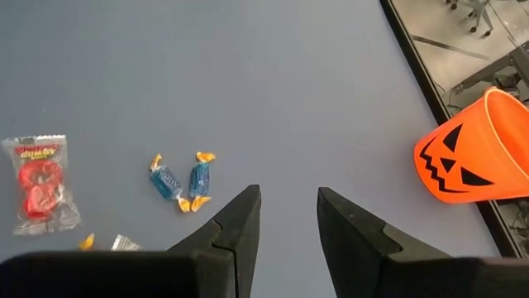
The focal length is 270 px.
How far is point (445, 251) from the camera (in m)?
0.364
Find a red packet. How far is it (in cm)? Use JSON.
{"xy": [40, 182], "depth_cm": 19.9}
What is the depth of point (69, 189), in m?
0.210
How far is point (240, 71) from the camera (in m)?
0.334
